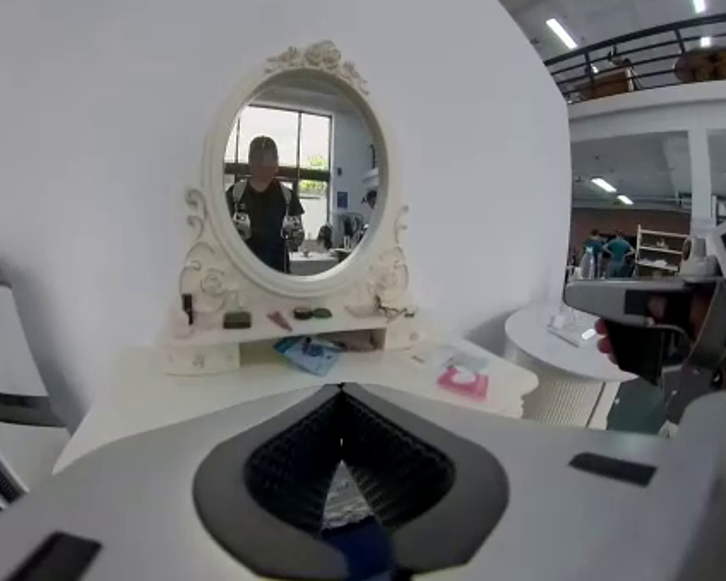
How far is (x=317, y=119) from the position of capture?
0.612m

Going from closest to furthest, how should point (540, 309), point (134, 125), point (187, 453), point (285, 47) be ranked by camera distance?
point (187, 453), point (134, 125), point (285, 47), point (540, 309)

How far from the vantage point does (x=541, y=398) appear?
771 mm

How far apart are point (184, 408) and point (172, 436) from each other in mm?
475

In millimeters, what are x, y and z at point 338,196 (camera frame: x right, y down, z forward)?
(-69, -270, 704)

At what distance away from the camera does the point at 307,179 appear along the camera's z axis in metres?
0.650

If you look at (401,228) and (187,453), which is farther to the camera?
(401,228)

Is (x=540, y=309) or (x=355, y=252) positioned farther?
(x=540, y=309)

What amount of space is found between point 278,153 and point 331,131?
6.67 inches

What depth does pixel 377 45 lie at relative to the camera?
595 millimetres

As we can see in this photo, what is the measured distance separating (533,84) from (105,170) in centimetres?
187.2

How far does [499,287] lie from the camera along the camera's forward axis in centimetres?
112.7

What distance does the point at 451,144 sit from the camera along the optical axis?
2.669 ft

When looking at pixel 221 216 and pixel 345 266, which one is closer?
pixel 221 216

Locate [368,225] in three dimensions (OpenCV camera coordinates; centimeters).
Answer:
(2.0, -19.8, 76.9)

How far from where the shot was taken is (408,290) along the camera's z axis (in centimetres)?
86.0

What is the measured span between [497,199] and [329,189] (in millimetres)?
740

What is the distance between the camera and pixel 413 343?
75.6cm

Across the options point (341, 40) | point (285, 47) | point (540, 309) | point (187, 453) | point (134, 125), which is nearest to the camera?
point (187, 453)

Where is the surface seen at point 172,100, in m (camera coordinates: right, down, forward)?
(-0.442, -0.438, 0.411)

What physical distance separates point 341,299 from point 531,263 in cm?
109.1

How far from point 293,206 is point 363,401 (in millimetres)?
644

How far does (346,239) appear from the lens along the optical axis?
748mm
